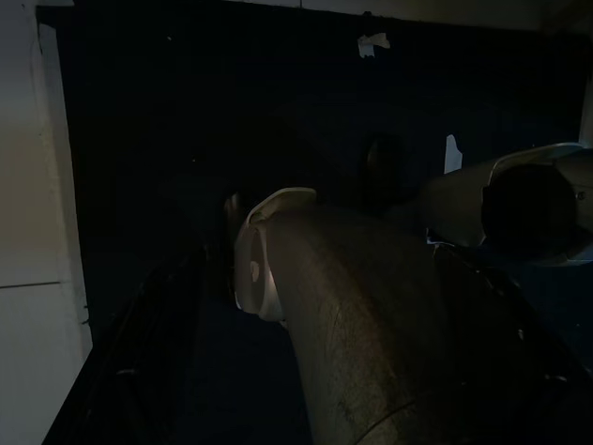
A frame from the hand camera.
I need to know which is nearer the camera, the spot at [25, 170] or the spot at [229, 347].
spot at [25, 170]
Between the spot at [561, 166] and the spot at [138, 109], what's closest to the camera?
spot at [561, 166]
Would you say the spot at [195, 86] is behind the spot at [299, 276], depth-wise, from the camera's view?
Yes
